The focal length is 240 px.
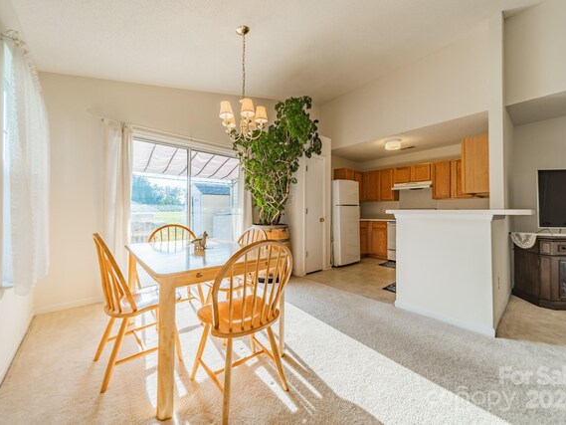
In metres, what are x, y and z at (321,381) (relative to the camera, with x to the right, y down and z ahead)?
(0.24, 1.04, 1.47)

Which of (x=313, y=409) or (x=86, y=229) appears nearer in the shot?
(x=313, y=409)

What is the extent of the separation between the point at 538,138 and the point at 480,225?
233 cm

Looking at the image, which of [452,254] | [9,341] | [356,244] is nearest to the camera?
[9,341]

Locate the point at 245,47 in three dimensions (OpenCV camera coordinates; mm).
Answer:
(-404, -1777, 2573)

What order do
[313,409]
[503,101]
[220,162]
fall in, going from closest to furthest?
[313,409], [503,101], [220,162]

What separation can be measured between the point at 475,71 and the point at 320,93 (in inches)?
83.8

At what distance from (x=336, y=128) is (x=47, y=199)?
411cm

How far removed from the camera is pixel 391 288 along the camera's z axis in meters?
3.17

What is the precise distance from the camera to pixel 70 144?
8.40 feet

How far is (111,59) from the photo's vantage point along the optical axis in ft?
7.94

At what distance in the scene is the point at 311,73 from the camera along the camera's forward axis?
336cm

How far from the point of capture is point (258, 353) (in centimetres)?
148

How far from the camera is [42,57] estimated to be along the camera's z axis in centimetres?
224

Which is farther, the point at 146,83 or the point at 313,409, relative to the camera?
the point at 146,83

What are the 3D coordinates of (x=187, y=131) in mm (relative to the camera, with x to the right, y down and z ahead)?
(-1330, -1126, 3343)

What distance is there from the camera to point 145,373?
1.56 meters

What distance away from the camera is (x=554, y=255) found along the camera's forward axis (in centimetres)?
257

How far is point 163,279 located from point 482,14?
3.88 metres

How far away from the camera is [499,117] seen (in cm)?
254

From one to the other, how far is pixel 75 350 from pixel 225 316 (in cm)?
137

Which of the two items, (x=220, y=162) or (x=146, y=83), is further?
(x=220, y=162)

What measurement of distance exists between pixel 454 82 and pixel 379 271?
291cm
